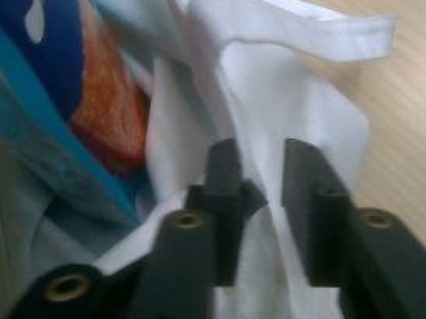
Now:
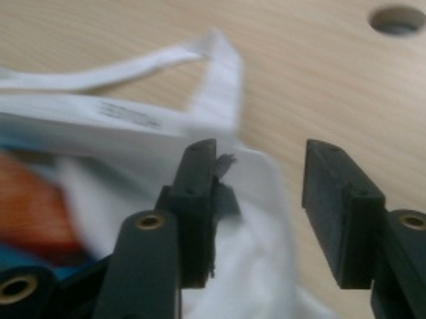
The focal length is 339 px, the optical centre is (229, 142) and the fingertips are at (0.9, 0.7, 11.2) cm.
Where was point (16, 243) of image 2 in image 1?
[93, 140]
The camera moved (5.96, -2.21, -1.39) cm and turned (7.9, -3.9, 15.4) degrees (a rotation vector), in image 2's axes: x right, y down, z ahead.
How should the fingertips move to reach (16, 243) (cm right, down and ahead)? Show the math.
Match in image 1: (93, 140)
Lens distortion: small
Without the rotation = (93, 140) rotated by (-7.9, 3.9, -15.4) degrees = (127, 219)
Parallax in x = 127 − 16 = 111 px
Pixels from centre = 127 − 229 = -102 px
Depth = (focal length × move right − pixels from centre × move ahead) / parallax = (339 × 5.96 − (-102) × (-1.39)) / 111 = (2020.44 − 141.78) / 111 = 1878.66 / 111 = 16.9 cm
Right of the camera = (x − centre x) × depth / focal length = (16 − 229) × 16.9 / 339 = -10.6 cm
Down from the camera = (y − centre y) × depth / focal length = (243 − 142) × 16.9 / 339 = 5.0 cm
From the fingertips = (right, down, depth) − fingertips = (-10.6, 5.0, 16.9) − (0.9, 0.7, 11.2) = (-11.5, 4.3, 5.7) cm
Would the fingertips close on that exact spot? no
